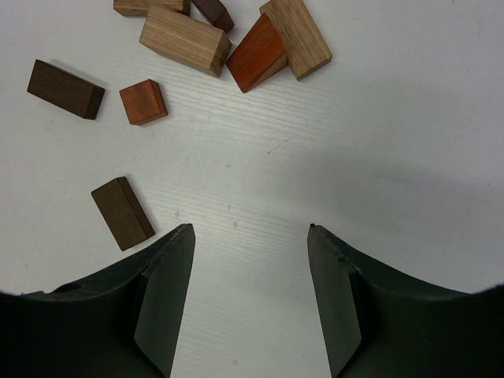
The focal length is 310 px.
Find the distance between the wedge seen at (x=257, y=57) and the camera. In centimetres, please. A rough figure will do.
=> 22 cm
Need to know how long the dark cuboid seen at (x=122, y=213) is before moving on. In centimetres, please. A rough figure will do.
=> 6 cm
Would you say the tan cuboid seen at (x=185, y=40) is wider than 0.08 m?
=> No
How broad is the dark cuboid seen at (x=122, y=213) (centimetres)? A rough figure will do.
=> 3 cm
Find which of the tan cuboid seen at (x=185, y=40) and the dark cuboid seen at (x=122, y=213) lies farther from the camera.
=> The dark cuboid
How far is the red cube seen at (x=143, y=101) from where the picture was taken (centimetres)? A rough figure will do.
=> 25 cm
